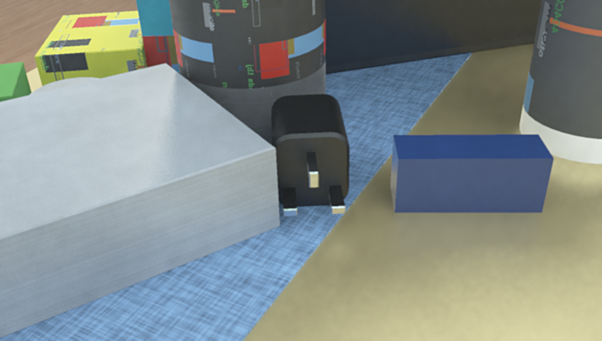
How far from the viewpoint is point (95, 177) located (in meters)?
0.243

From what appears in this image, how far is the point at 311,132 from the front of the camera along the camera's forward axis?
10.90 inches

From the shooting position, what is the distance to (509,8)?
447mm

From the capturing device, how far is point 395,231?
0.280 m

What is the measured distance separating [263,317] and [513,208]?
0.442 ft

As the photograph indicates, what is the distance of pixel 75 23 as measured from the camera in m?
0.468

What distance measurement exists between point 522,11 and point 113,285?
1.185 feet

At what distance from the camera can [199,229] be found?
25.7 centimetres

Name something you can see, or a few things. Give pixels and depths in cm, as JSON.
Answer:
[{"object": "box", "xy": [91, 47], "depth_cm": 41.9}, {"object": "block", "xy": [470, 173], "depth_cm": 27.9}]

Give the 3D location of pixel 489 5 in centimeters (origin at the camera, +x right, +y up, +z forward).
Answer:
(13.7, 12.0, 43.8)

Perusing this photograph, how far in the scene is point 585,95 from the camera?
311mm

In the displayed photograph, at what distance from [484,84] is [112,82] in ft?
0.823

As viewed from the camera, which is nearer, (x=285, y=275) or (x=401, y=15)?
(x=285, y=275)

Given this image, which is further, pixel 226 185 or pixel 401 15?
pixel 401 15

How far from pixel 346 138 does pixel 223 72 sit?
0.277 feet

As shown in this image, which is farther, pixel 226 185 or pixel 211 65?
pixel 211 65

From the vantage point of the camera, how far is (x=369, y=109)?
0.391 m

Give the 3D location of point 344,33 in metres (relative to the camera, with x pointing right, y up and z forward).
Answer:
(0.030, 0.095, 0.417)
